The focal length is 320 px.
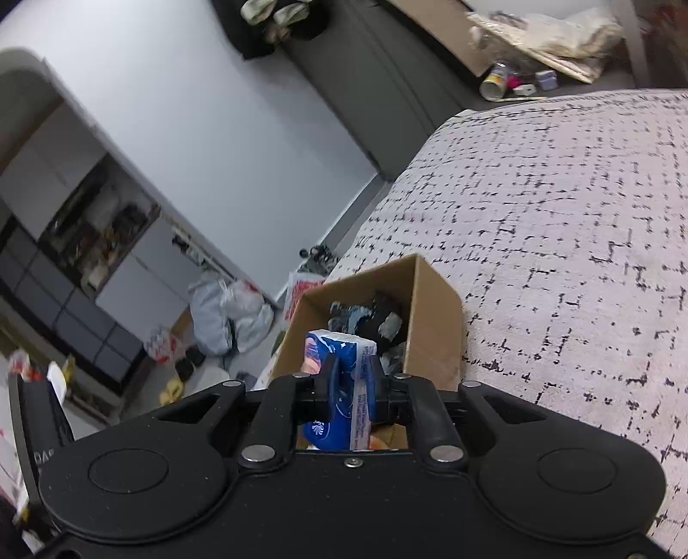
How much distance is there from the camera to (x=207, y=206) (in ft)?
4.000

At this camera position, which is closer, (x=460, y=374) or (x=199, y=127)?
(x=460, y=374)

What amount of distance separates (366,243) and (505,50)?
0.649m

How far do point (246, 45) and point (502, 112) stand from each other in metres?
1.151

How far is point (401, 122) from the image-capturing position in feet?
4.417

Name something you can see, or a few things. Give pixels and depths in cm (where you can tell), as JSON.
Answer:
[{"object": "brown cardboard box", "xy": [434, 310], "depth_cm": 24.8}, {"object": "blue plastic-wrapped tissue pack", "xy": [340, 377]}]

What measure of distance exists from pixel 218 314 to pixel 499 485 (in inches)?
61.51

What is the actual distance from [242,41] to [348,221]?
1039 millimetres

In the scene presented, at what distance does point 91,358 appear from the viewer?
2.163 m

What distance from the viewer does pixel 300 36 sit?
103.8 cm

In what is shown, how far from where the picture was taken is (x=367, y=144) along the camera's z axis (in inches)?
63.08

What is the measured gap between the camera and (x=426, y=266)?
26.3cm

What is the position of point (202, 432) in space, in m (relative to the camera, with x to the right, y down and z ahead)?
(-0.034, 0.033, 0.061)

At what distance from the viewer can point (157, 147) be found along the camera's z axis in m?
1.036

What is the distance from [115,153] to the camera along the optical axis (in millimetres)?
1012

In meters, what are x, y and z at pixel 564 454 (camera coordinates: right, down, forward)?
(0.043, 0.035, 0.048)

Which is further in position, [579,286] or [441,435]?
[579,286]

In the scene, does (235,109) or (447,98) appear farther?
(235,109)
